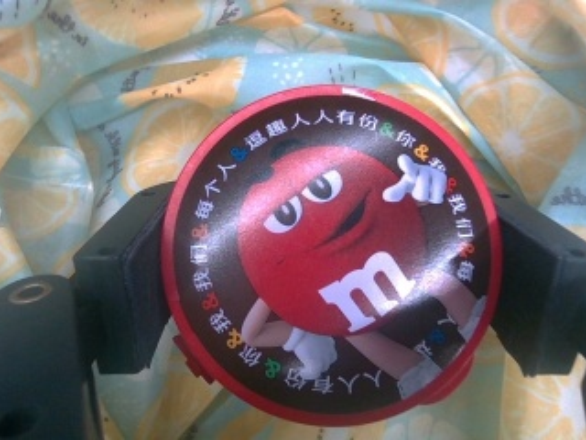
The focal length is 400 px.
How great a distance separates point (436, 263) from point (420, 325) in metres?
0.013

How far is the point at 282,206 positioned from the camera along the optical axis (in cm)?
8.4

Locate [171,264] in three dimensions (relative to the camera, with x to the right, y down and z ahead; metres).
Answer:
(-0.026, 0.010, 0.084)

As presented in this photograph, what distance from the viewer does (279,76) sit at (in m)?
0.140

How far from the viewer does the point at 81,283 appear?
7.1 centimetres

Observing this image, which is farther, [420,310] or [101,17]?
[101,17]

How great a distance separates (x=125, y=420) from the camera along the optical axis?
0.133 metres

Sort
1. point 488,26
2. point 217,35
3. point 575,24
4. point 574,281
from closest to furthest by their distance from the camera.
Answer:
point 574,281, point 575,24, point 488,26, point 217,35

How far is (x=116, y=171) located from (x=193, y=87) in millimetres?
50

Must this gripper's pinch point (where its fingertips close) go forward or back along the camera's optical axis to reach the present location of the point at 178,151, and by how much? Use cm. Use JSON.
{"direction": "forward", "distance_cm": 4.5}

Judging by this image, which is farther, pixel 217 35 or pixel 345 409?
pixel 217 35

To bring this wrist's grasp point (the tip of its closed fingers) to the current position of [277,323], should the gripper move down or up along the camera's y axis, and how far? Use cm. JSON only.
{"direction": "down", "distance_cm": 2.0}

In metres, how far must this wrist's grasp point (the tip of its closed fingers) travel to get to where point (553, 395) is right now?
0.082

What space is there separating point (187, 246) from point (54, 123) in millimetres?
91

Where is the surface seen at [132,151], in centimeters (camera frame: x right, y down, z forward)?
(-6.4, -2.7, 15.9)

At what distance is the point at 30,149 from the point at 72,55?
0.036 m

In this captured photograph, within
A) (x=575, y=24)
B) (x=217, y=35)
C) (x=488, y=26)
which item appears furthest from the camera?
(x=217, y=35)

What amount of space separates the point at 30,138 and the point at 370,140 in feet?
0.396

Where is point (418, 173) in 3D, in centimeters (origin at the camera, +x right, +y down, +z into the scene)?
(2.6, -1.0, 8.4)

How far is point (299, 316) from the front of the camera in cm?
8.3

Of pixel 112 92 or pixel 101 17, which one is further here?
pixel 112 92

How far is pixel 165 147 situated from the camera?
0.515ft

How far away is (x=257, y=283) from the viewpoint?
8.4cm

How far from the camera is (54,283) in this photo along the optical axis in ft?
0.230

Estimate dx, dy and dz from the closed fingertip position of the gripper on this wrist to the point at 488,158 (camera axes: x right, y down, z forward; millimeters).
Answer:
(65, -26, 41)

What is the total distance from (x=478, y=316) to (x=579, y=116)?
0.099m

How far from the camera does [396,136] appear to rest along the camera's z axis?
0.274ft
